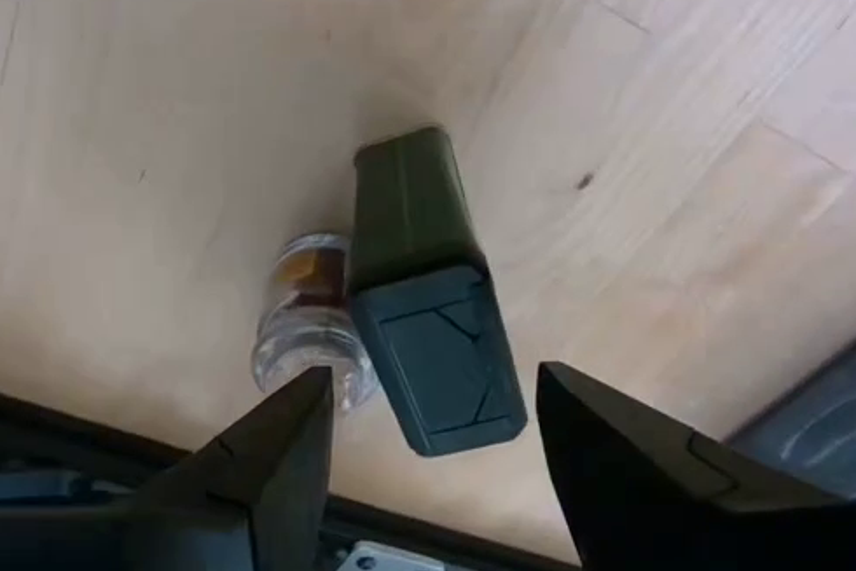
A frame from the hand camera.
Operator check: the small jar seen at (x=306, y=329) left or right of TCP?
It's left for the small jar seen at (x=306, y=329).
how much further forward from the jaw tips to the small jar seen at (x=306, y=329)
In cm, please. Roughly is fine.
5 centimeters along the approach axis.
